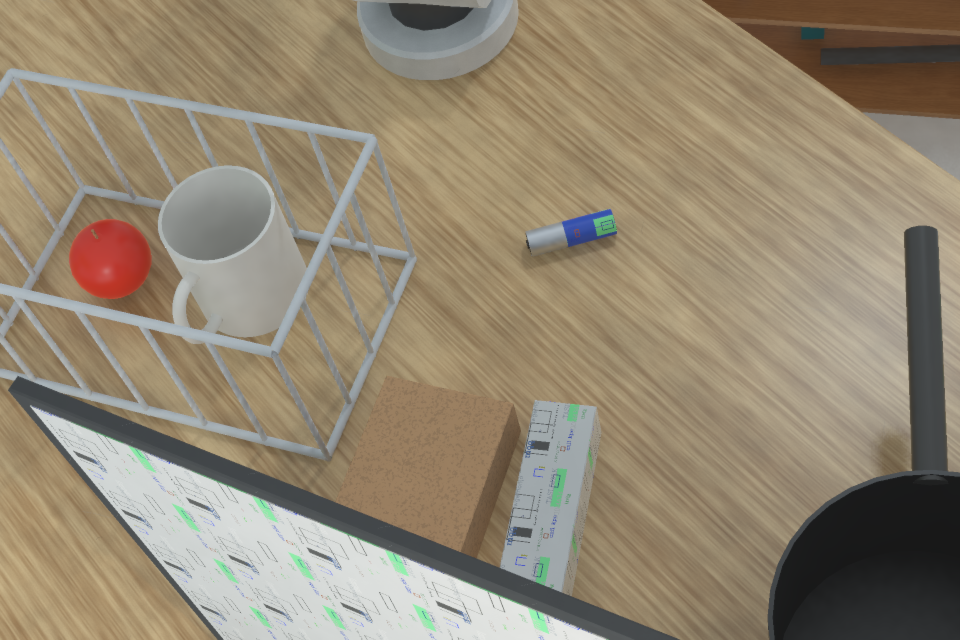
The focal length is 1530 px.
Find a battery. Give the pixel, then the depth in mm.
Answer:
(571, 232), 1202 mm

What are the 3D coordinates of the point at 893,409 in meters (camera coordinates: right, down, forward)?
(0.297, 0.064, 1.099)

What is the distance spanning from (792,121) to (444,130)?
29.0cm

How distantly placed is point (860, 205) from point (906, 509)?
299 mm

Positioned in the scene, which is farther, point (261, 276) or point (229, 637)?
point (261, 276)

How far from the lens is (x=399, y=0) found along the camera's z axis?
4.201ft

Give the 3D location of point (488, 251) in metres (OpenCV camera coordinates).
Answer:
(0.007, -0.055, 1.228)

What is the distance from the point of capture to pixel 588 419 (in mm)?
1086

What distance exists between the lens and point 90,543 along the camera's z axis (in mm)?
1142

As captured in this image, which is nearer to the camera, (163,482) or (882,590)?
(163,482)

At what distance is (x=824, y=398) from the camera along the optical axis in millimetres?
1112

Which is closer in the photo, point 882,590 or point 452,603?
point 452,603

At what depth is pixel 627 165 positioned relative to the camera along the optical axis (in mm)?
1252

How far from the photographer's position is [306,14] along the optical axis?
55.10 inches

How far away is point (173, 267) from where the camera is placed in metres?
1.268

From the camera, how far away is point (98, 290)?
1226 mm

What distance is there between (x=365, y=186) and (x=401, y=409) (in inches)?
9.81

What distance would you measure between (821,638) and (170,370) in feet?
1.607
